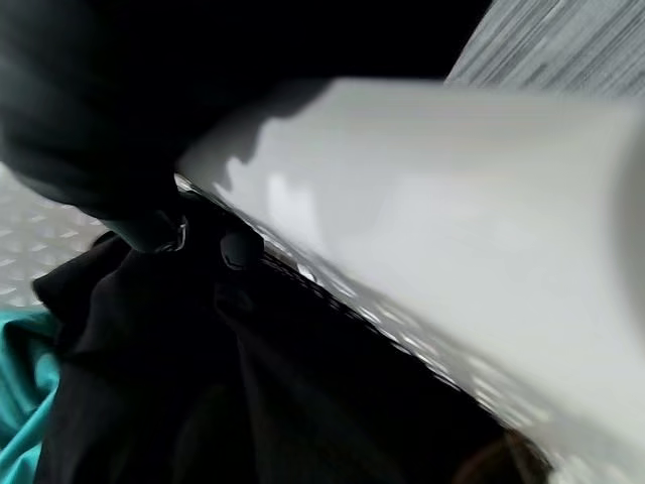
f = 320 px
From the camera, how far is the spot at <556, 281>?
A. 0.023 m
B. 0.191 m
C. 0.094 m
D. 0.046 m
D

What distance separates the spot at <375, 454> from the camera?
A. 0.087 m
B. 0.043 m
A

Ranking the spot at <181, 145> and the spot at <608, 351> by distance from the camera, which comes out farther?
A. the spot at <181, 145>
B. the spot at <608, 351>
A

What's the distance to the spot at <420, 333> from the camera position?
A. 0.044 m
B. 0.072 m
B

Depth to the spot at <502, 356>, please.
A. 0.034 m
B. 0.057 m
B

